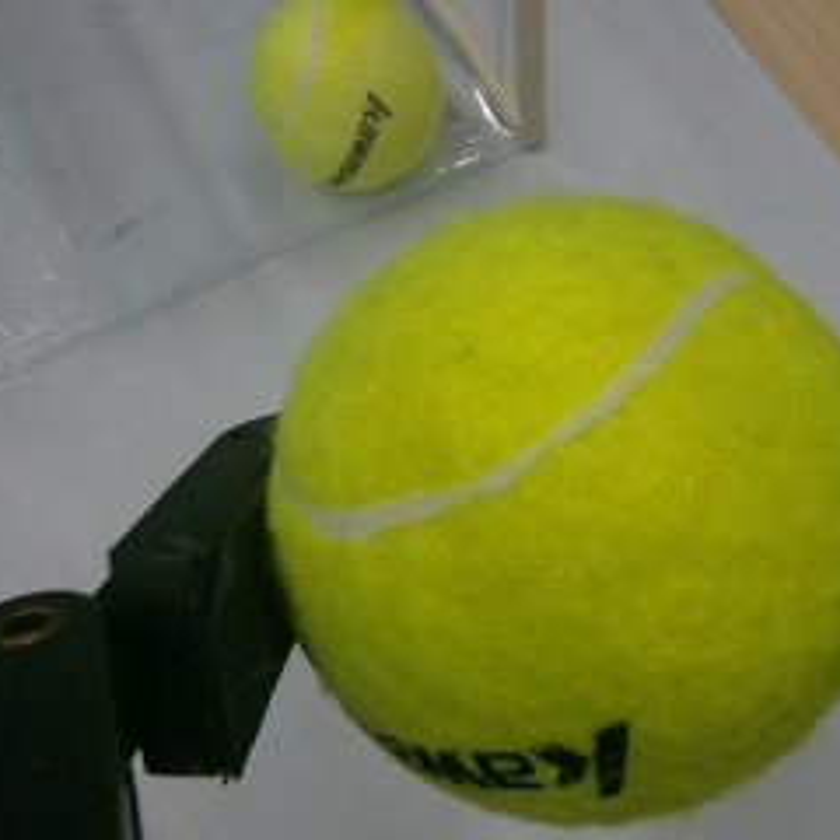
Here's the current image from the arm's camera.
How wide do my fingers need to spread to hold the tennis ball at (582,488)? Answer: Approximately 2.3 inches.
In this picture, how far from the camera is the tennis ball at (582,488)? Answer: Approximately 2.4 inches.
